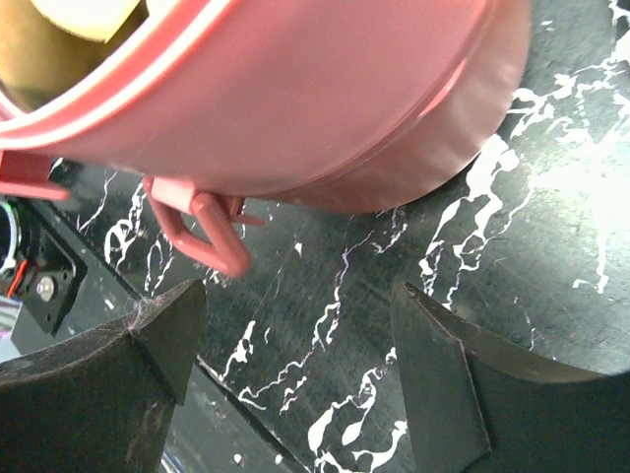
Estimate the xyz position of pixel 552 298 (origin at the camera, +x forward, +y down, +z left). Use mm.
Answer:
(174, 25, -98)

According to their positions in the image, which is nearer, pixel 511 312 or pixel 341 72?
pixel 341 72

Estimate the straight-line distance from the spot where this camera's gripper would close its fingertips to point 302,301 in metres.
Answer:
0.09

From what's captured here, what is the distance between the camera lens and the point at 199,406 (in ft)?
0.89

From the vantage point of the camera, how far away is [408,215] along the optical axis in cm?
20.6

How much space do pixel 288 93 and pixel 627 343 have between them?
0.540 feet

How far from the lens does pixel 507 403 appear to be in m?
0.06

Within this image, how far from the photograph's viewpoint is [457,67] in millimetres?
104

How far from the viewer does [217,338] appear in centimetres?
26.2

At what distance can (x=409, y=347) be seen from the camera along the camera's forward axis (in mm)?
120

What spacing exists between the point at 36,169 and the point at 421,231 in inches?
6.21

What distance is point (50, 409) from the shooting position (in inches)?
2.49

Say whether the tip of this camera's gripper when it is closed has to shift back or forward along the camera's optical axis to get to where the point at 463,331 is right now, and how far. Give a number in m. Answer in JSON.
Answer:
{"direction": "back", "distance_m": 0.054}

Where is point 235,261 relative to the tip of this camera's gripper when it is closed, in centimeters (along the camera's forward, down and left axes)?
(-1.0, -1.1, 1.9)

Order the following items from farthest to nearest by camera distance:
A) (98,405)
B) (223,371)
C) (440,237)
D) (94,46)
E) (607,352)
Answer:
(223,371) → (440,237) → (607,352) → (94,46) → (98,405)

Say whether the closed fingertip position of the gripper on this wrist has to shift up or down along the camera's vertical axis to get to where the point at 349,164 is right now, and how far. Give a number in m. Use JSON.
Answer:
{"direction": "up", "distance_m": 0.038}

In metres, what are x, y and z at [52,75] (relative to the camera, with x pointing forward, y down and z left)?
(0.120, -0.045, 0.074)

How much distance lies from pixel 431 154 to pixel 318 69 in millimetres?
73

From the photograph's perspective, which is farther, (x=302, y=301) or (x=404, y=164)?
(x=302, y=301)

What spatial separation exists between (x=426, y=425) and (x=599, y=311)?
0.11 metres

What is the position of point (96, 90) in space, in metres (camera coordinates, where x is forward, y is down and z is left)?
(0.061, -0.021, 0.031)

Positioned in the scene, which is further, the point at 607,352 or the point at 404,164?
the point at 607,352

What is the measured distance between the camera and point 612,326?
16.4 centimetres

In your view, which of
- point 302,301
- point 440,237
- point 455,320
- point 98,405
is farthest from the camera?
point 302,301

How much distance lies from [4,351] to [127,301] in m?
0.18

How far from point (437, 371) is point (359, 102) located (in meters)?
0.06

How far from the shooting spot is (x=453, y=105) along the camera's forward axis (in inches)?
4.62
